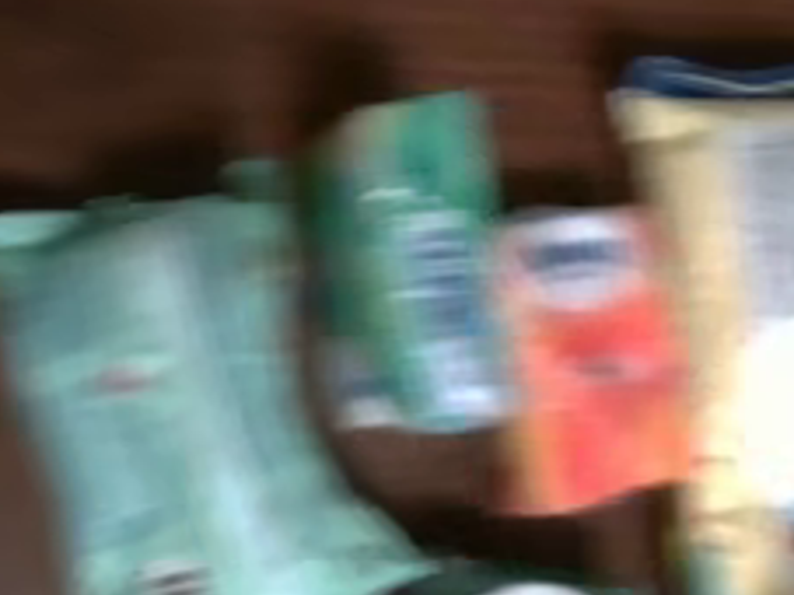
Suppose the green packet seen at (229,547) and the orange packet seen at (596,428) switched positions. On which side of the green packet seen at (229,547) would the orange packet seen at (596,428) then be, left or right?
A) right B) left
=> B) left
In a horizontally flipped copy of this photo, which side would the green packet seen at (229,547) be on compared with the orange packet seen at (596,428), left or right?
A) left B) right
=> B) right
